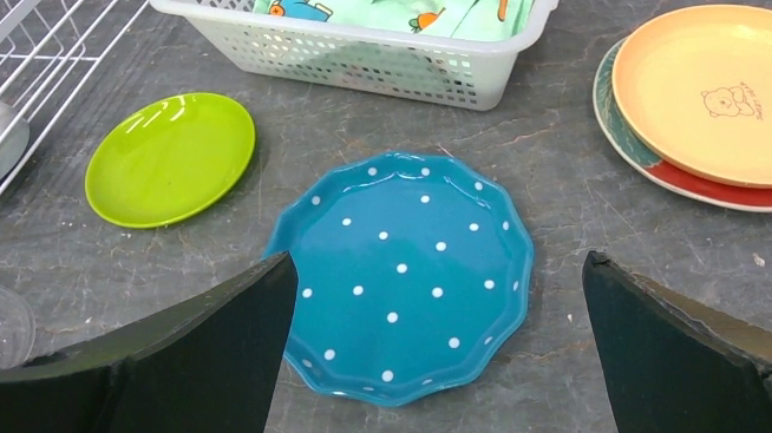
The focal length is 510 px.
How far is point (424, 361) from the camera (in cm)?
33.3
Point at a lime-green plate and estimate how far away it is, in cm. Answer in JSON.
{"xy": [169, 162], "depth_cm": 45.9}
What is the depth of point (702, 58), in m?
0.45
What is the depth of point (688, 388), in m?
0.09
